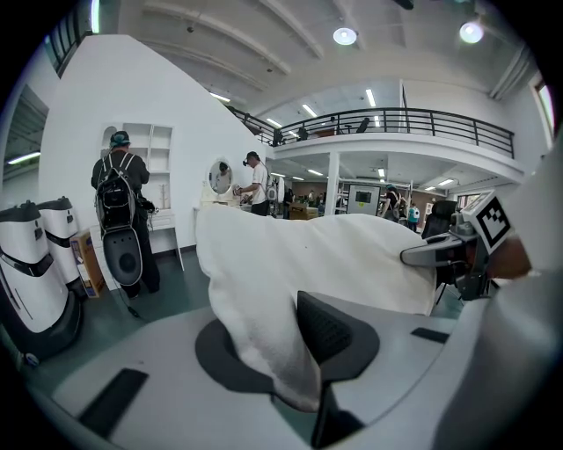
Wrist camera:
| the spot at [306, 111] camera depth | 5.09 meters |
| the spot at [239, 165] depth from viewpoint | 2.37 meters |
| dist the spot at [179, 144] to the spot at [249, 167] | 1.34 meters |
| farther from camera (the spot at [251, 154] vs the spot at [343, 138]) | The spot at [343, 138] |
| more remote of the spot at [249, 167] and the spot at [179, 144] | The spot at [249, 167] |
